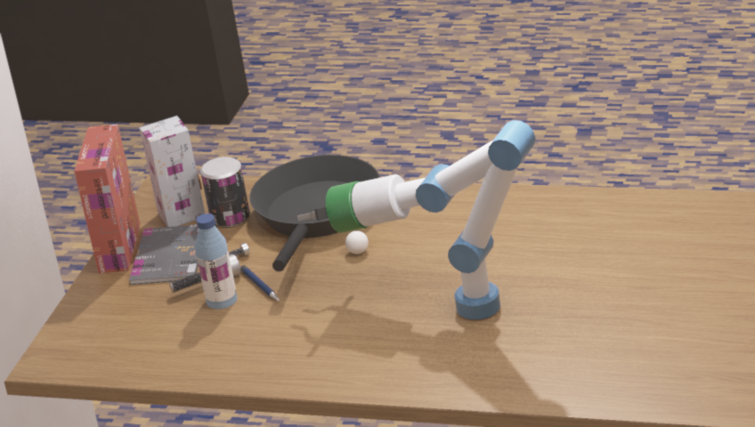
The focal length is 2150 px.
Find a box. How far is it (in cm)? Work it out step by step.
Location: (173, 172)
Endpoints: (161, 121), (184, 223)
Size in pixels = sqrt((184 - 161)**2 + (223 - 121)**2) = 105 px
Real size ~ 19.6 cm
Depth = focal length * real size / size in pixels = 2150 * 19.6 / 105 = 401.3 cm
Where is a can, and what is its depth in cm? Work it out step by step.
Location: (225, 191)
Endpoints: (218, 157), (232, 226)
Size in pixels = sqrt((232 - 218)**2 + (226 - 157)**2) = 70 px
Real size ~ 12.7 cm
Depth = focal length * real size / size in pixels = 2150 * 12.7 / 70 = 390.1 cm
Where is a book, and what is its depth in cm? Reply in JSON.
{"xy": [166, 254], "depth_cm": 382.5}
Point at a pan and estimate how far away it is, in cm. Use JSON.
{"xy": [304, 196], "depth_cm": 394.8}
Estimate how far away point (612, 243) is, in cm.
368.2
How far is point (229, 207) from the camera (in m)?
3.870
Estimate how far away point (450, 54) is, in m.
6.176
